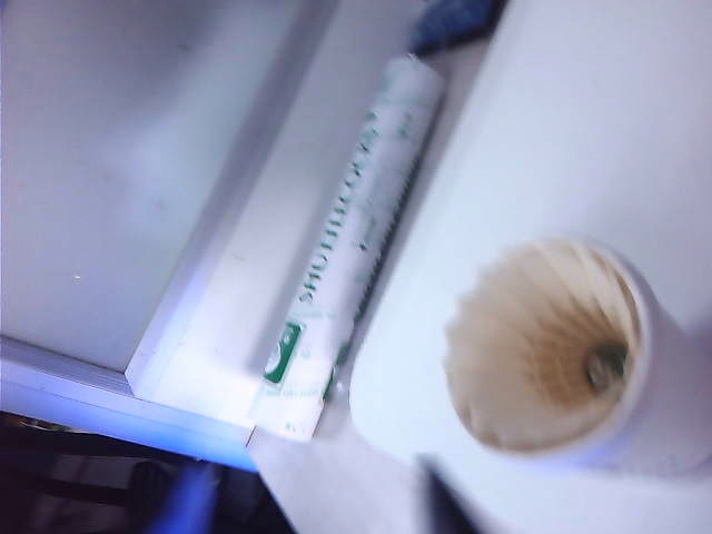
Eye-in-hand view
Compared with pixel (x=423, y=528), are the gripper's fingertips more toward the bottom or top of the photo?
top
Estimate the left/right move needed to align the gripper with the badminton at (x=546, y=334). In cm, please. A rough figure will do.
right: 8
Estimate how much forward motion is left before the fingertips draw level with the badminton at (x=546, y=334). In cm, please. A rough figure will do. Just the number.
9
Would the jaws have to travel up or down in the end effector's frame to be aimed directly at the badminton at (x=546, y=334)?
down
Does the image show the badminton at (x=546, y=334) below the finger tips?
no
